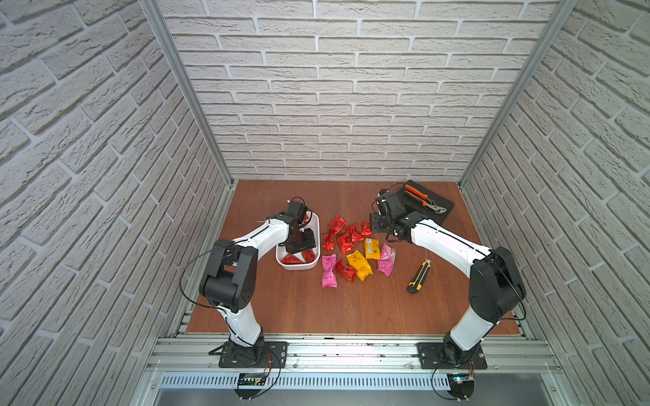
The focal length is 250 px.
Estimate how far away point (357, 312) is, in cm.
84.0
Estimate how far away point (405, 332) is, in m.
0.809
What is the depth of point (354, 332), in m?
0.804
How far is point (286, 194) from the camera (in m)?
1.179
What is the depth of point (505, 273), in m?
0.504
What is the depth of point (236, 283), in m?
0.484
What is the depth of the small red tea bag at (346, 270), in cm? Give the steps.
Endpoints: (337, 260), (355, 279)
Real span ~ 9.2 cm
Span in the image = sqrt((355 - 337)**2 + (279 - 260)**2) = 26 px
Depth = focal length * real span / span in the image = 250 * 9.2 / 26 = 88.5 cm
